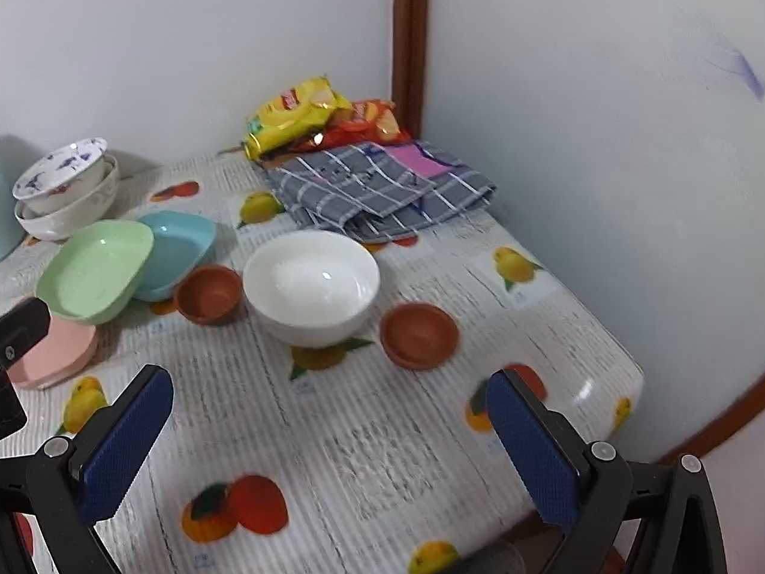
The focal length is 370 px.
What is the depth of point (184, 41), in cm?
52.2
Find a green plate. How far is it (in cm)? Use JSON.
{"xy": [87, 284], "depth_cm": 35.8}
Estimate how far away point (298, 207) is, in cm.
46.2
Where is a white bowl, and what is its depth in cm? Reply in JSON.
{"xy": [310, 286], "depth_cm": 38.3}
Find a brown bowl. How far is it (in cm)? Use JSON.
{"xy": [417, 335], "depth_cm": 33.9}
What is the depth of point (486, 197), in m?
0.469
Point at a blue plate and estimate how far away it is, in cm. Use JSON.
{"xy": [184, 237], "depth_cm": 45.3}
